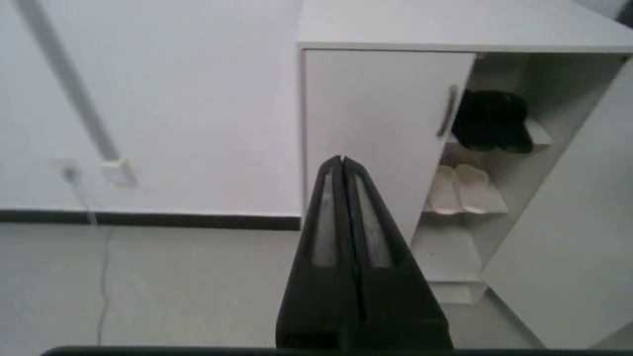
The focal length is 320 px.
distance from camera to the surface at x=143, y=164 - 95.0 cm.
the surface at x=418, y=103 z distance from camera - 49.0 cm.
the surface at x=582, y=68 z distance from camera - 55.1 cm.
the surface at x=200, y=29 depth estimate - 68.4 cm.
